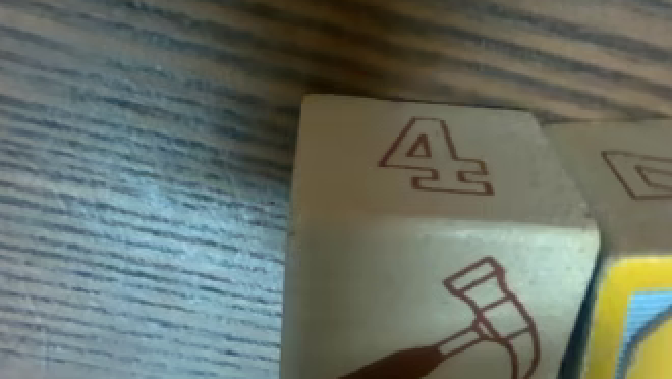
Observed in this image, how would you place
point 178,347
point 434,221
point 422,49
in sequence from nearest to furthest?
point 434,221
point 422,49
point 178,347

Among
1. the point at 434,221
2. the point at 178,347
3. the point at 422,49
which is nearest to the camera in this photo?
the point at 434,221

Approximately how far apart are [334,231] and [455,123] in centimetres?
2.7

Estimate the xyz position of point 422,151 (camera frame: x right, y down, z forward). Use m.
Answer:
(0.010, -0.004, 0.075)

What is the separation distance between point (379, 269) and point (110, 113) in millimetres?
45

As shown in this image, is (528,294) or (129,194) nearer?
(528,294)

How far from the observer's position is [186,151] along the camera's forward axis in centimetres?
9.1

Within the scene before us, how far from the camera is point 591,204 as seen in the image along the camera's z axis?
0.071m

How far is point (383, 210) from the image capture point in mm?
64

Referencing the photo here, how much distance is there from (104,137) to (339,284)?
1.70 inches

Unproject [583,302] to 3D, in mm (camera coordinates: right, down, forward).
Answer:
(26, 12, 69)

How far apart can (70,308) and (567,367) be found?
75 millimetres

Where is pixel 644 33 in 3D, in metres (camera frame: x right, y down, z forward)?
(0.039, -0.020, 0.082)

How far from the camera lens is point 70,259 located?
101 mm

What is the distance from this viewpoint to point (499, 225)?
63 millimetres

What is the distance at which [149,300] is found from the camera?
105 millimetres

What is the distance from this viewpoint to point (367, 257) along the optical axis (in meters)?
0.064

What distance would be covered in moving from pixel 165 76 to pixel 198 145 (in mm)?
10

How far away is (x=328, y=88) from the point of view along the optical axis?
0.086 metres

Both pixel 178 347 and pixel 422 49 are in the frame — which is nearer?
pixel 422 49

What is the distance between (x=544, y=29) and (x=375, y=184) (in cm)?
3.3

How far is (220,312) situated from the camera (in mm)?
106

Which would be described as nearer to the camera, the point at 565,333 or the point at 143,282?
the point at 565,333
